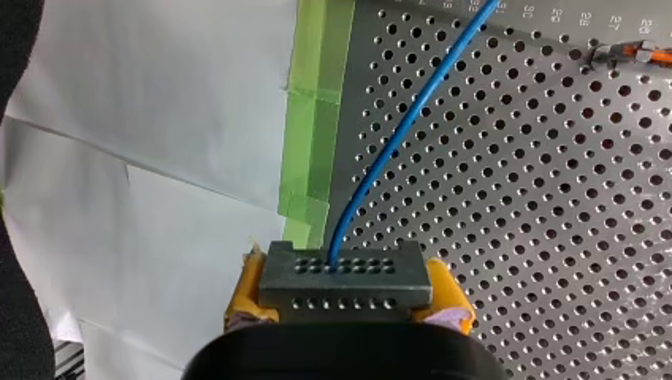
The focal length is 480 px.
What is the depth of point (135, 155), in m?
0.515
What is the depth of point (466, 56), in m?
0.379
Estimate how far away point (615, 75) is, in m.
0.355
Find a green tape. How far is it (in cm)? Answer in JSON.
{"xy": [301, 211], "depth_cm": 46.1}
